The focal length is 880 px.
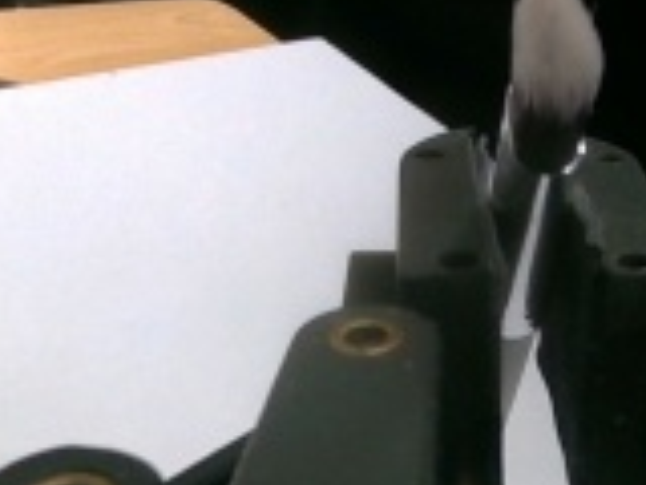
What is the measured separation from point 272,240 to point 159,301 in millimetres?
81

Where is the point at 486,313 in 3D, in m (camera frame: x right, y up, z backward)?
(0.016, -0.007, -0.084)

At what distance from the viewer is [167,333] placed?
36.4cm

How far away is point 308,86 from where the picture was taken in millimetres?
600

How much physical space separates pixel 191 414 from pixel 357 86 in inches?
13.87

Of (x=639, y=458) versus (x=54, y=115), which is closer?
(x=639, y=458)

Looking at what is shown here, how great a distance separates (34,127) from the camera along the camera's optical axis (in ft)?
1.466

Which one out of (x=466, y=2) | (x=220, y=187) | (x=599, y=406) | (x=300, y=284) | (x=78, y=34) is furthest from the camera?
(x=466, y=2)

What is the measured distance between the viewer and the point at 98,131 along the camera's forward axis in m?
0.465

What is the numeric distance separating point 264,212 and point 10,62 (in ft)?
0.594

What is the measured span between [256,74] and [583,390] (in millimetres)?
518

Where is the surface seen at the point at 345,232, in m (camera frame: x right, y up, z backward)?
(0.014, 0.005, -0.472)

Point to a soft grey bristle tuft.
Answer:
(555, 50)

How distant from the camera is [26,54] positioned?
544 millimetres

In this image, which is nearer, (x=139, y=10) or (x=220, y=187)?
(x=220, y=187)

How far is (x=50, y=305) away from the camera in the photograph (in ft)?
1.165

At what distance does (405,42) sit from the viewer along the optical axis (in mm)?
1550

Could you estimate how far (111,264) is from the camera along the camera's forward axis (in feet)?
1.263
